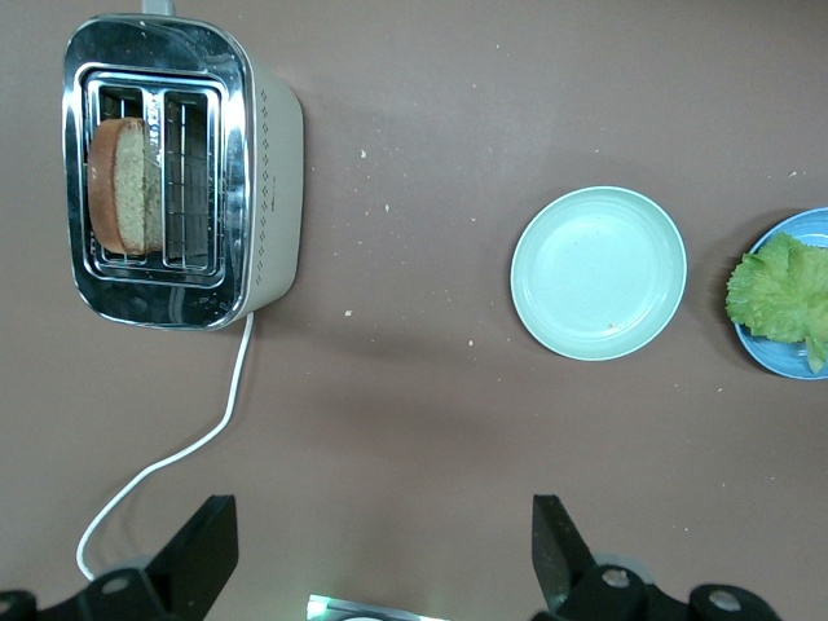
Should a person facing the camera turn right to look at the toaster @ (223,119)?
yes
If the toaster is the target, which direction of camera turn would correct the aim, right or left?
left
